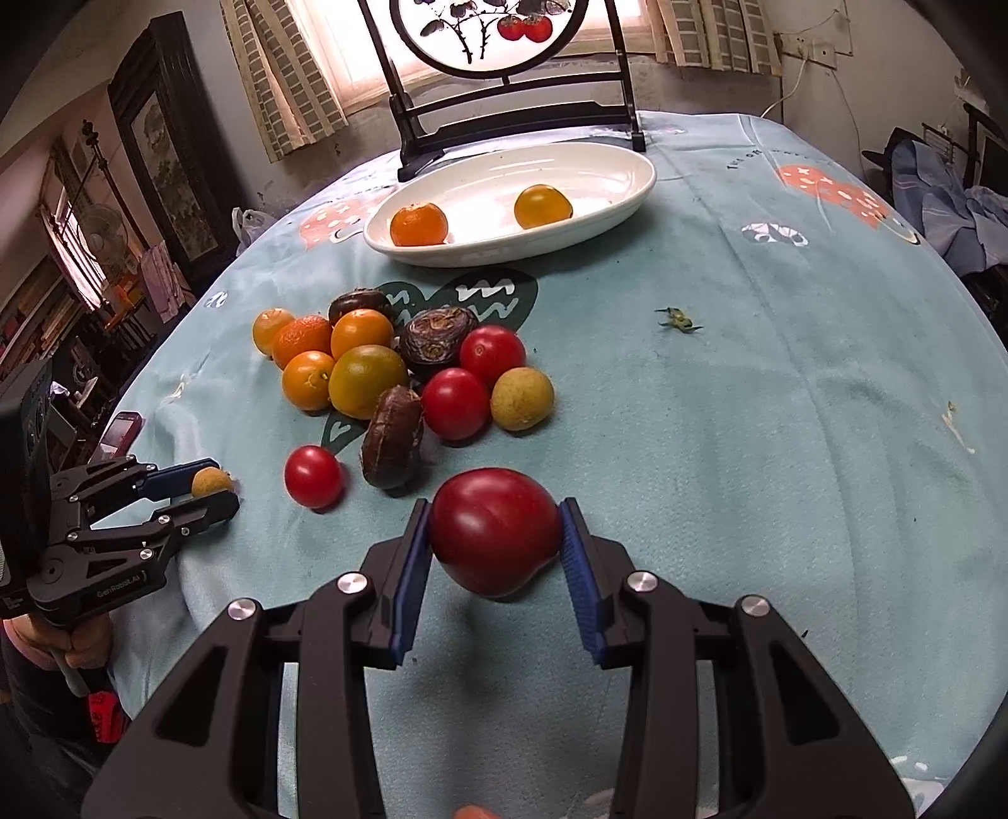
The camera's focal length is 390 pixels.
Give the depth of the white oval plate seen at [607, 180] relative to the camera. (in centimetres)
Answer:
About 30.5 centimetres.
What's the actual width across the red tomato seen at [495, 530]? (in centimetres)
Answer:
Around 3.7 centimetres, I'd say.
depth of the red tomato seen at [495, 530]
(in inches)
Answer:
Somewhere near 4.0 inches.
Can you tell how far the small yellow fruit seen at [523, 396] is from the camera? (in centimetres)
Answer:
About 15.5 centimetres.
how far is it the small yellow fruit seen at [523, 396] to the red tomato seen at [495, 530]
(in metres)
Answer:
0.067 metres or so.
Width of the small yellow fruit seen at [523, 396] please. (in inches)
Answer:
Approximately 1.0 inches.
